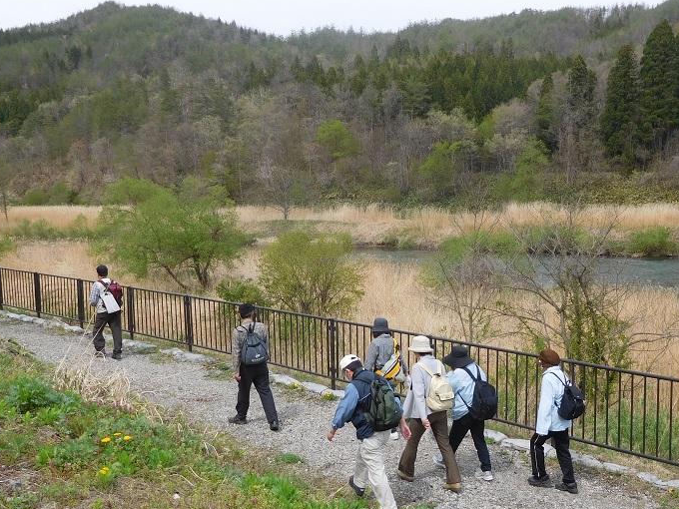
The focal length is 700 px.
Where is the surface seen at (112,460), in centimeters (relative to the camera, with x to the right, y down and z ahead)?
(-198, 180, 618)

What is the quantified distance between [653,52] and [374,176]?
29.4 m

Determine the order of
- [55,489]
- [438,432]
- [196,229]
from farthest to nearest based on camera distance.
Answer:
[196,229]
[438,432]
[55,489]

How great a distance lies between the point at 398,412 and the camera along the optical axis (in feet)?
20.1

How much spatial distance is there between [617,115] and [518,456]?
62.7 m

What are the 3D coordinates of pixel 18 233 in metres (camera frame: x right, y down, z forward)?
(-18.35, -1.22, 41.09)

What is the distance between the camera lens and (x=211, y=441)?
7.64m

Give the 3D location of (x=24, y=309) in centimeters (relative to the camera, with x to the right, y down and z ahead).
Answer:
(-753, 133, 1714)

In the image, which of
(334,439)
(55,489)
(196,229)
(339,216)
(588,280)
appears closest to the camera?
(55,489)

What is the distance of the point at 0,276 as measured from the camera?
56.9ft

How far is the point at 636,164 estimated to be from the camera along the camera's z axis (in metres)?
62.1

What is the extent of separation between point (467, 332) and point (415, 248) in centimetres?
2473

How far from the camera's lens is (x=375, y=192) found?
7180 cm

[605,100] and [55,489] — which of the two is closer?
[55,489]

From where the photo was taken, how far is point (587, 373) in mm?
9859

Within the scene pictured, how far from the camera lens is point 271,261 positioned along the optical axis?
1695 centimetres

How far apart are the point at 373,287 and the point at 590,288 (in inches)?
391

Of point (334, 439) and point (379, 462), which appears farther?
point (334, 439)

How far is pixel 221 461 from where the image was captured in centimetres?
704

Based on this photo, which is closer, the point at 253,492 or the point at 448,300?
the point at 253,492

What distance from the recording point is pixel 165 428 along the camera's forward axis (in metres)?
7.39

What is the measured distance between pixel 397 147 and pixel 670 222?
150 feet

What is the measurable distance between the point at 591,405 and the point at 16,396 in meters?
7.20
